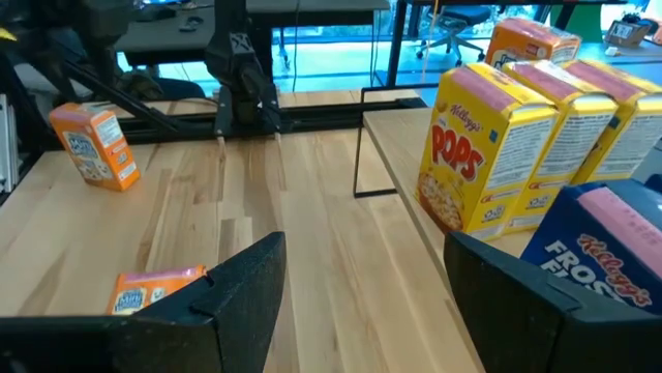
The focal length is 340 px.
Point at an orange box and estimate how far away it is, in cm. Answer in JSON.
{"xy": [528, 40], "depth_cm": 32.3}
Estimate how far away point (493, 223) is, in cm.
26.0
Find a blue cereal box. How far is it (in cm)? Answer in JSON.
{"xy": [596, 241], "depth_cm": 13.3}
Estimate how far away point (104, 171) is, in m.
0.50
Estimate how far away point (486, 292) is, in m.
0.08
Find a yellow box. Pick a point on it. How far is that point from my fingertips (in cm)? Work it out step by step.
Where the fingertips would meet: pixel (370, 244), depth ≈ 10.9 cm
Yellow box: pixel (492, 117), depth ≈ 20.6 cm
Forward = object depth - fingertip depth = 20.6 - 10.9 = 9.7 cm
Right of the fingertips ≈ 8.5 cm
Down from the fingertips ≈ -6.1 cm
Distance = √(forward² + right² + down²) = √(9.7² + 8.5² + (-6.1)²) = 14.3 cm
